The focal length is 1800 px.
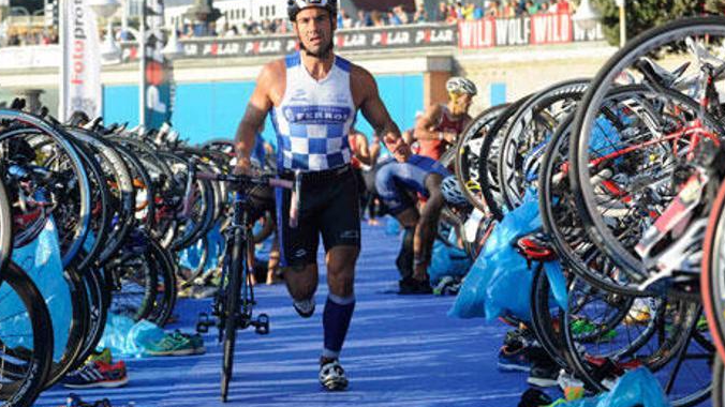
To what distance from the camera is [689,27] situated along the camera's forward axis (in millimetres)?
5557

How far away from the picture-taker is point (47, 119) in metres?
9.06

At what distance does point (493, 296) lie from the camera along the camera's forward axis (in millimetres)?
8626

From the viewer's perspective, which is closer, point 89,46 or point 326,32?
point 326,32

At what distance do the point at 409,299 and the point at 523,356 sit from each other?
5.40 metres

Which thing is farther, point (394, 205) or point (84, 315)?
point (394, 205)

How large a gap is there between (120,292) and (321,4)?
309 cm

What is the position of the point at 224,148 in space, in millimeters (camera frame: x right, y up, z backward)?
(-1577, 632, -20520)

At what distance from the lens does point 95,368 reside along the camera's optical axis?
9.42 meters

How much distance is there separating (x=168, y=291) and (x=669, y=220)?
7028 mm

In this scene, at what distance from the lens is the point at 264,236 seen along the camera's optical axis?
62.8 ft

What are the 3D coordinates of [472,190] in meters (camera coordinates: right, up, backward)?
(0.74, 0.09, -12.04)

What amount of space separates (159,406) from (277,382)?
3.49 feet

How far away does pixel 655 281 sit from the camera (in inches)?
203

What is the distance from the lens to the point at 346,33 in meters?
60.8

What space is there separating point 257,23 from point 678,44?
6531 cm

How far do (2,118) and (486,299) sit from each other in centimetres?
245

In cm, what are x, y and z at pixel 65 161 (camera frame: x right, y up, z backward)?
(-152, 22, -920)

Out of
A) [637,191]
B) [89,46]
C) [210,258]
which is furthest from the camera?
[89,46]

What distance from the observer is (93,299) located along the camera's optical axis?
8995 mm

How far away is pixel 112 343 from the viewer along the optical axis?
36.1 feet

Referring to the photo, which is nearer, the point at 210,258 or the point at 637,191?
the point at 637,191

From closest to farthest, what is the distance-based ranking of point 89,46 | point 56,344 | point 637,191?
point 637,191
point 56,344
point 89,46
